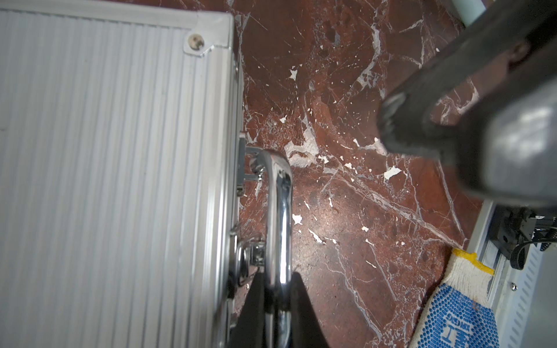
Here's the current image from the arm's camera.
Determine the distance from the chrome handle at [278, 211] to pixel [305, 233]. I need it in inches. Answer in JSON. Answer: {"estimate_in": 4.8}
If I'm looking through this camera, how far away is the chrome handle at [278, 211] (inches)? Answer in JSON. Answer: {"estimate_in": 3.3}
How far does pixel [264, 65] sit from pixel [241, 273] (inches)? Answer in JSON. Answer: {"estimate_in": 7.3}
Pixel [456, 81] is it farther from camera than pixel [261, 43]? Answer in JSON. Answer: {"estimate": false}
